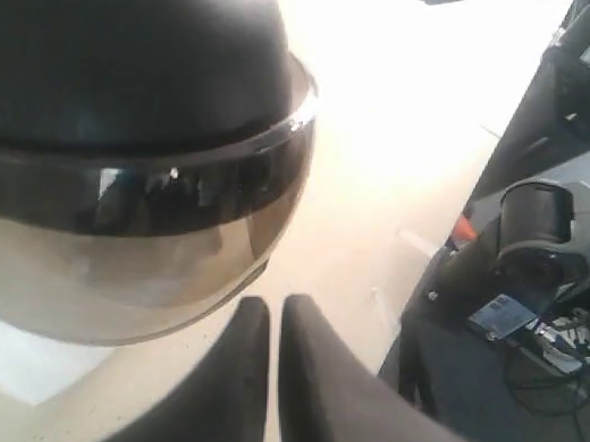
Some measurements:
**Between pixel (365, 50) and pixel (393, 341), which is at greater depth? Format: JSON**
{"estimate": "pixel (365, 50)"}

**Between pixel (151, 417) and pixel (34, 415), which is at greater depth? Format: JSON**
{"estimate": "pixel (34, 415)"}

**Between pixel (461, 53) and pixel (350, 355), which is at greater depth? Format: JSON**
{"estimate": "pixel (461, 53)"}

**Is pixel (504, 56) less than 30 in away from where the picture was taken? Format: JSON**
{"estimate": false}

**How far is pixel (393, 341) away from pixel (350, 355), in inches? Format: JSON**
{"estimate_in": 20.7}

